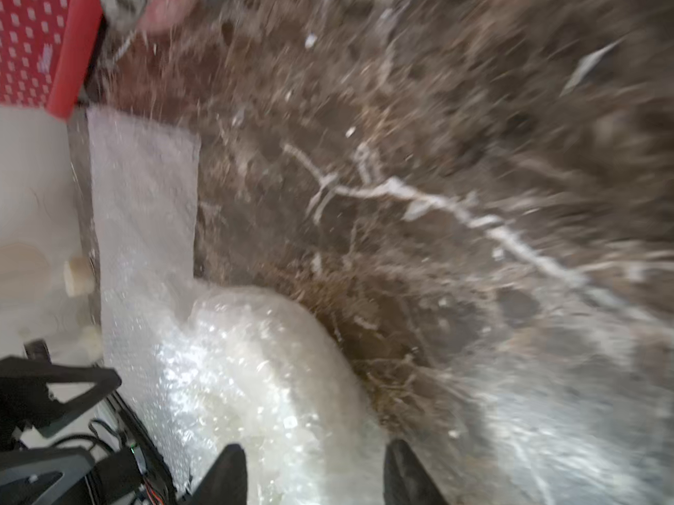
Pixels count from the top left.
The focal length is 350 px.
In which direction and by how much should the end effector translate sideways to align with the bubble wrap sheet at (231, 365)? Measure in cm. Roughly is fine.
Left: 4 centimeters.
What's the approach-axis offset to the bubble wrap sheet at (231, 365) from the fingertips? Measure in cm. Roughly is fine.
6 centimeters.
